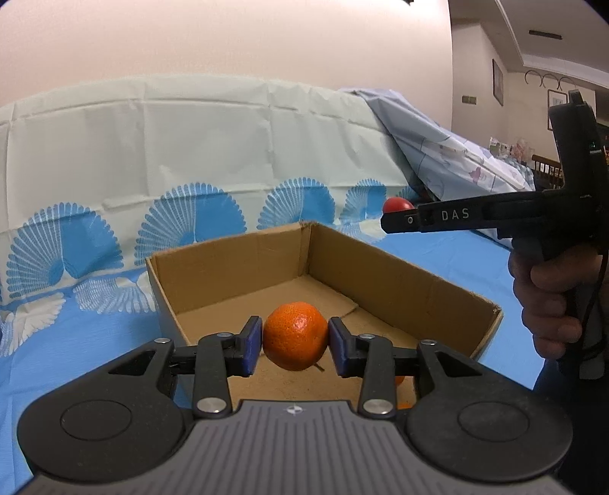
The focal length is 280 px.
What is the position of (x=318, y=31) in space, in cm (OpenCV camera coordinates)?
(8.3, -83.4, 81.2)

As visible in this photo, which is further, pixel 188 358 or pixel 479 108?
pixel 479 108

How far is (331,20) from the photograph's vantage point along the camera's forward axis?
0.83 metres

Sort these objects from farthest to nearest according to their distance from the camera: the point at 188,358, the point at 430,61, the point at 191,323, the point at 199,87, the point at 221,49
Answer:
the point at 430,61 → the point at 221,49 → the point at 199,87 → the point at 191,323 → the point at 188,358

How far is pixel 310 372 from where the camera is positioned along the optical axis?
31.5cm

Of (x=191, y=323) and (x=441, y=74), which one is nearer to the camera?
(x=191, y=323)

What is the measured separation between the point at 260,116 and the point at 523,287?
66.5 cm

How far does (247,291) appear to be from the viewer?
457mm

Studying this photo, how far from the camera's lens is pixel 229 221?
25.40 inches

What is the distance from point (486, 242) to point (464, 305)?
0.67m

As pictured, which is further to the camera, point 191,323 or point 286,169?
point 286,169

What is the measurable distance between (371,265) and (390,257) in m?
0.04

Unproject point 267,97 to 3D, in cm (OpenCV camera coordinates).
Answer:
(-7.5, -40.7, 65.0)

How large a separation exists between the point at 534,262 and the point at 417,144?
964mm

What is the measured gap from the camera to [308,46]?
0.81 metres

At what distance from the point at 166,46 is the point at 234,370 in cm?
82.1

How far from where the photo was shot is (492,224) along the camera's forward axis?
14.5cm

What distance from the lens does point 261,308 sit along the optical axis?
1.391 ft

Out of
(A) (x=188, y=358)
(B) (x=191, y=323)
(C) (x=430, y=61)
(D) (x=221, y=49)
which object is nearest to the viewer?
(A) (x=188, y=358)

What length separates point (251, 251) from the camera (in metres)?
0.43

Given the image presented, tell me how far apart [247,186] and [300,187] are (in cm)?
15.9

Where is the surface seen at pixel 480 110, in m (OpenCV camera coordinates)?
(1.963, -1.545, 2.263)

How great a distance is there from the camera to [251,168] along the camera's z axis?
65.9cm
